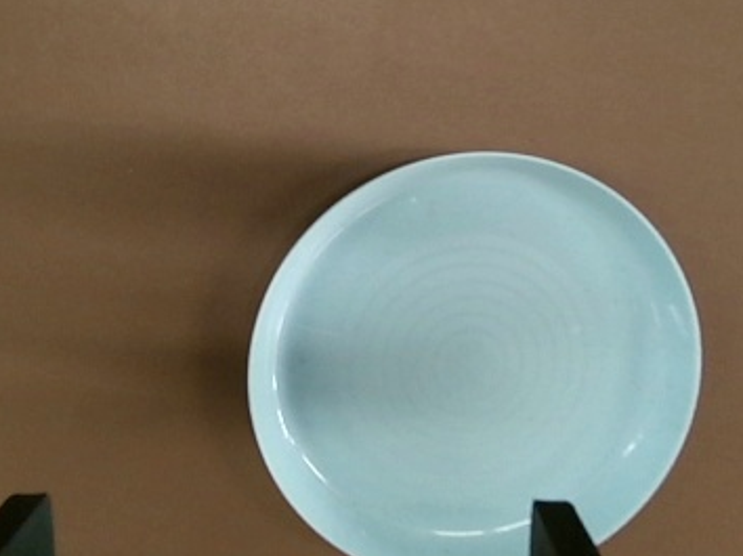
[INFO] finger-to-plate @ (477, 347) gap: 18.7 cm.
